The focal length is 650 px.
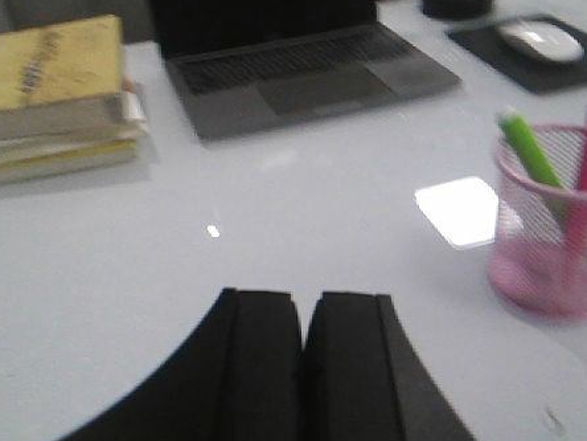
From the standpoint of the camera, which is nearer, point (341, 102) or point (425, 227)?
point (425, 227)

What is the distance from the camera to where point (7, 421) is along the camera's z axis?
1.275ft

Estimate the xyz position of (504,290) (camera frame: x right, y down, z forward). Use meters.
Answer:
(0.144, 0.048, 0.442)

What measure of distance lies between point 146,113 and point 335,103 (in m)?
0.207

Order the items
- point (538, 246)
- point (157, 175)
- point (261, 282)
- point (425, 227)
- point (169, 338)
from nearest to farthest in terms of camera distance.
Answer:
point (538, 246) < point (169, 338) < point (261, 282) < point (425, 227) < point (157, 175)

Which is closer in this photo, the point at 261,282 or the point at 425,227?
the point at 261,282

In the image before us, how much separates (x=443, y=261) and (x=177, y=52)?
0.470m

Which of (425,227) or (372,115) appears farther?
(372,115)

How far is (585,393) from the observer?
0.382 metres

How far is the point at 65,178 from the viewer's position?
23.97 inches

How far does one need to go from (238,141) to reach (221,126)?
25 millimetres

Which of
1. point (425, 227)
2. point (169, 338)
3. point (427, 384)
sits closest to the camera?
point (427, 384)

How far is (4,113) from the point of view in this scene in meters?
0.578

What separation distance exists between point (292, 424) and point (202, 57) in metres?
0.758

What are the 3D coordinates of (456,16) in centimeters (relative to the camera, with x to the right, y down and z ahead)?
(22.8, -28.4, 89.1)

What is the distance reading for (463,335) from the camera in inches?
16.65

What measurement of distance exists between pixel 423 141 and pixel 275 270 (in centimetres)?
23.2

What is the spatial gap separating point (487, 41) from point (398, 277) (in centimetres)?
47.1

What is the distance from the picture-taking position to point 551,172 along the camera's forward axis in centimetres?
42.7

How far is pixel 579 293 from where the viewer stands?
415mm

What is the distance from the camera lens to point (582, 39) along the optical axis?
2.670 feet

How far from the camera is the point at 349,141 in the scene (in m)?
0.637

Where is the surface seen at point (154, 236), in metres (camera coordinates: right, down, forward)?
(-0.113, 0.013, 0.528)
